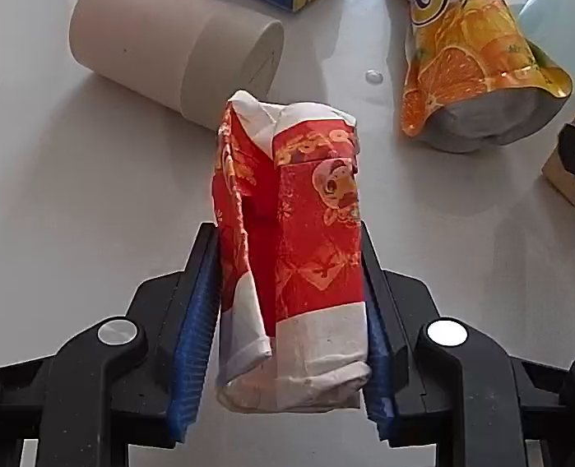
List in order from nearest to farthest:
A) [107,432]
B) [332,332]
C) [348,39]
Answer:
1. [107,432]
2. [332,332]
3. [348,39]

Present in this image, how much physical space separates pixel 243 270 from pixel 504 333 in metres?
0.106

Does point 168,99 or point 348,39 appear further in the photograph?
point 348,39

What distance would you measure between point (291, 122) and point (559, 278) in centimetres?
12.4

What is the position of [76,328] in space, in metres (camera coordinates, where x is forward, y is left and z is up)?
(0.149, 0.065, -0.032)

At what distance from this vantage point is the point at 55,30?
215mm

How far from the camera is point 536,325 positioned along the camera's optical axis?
0.163 metres

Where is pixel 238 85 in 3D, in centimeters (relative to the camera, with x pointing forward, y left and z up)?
(17.4, 1.7, 5.2)

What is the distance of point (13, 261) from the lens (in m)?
0.157

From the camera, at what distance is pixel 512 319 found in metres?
0.163

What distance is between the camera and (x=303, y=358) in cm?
8.8

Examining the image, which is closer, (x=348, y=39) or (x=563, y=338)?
(x=563, y=338)

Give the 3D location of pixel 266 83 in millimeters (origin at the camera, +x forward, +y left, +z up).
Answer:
(192, 8, 58)

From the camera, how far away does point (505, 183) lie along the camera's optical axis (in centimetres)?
19.3

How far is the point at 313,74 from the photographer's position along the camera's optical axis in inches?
8.43

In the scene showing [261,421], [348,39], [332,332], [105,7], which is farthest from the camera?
[348,39]

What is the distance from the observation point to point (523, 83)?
16.7cm

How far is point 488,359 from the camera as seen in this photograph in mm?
75

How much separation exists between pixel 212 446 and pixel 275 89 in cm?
14.4

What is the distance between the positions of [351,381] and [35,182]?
0.144 metres

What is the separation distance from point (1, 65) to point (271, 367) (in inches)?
7.76

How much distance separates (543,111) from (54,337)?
19.4cm

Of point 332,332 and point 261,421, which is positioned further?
point 261,421
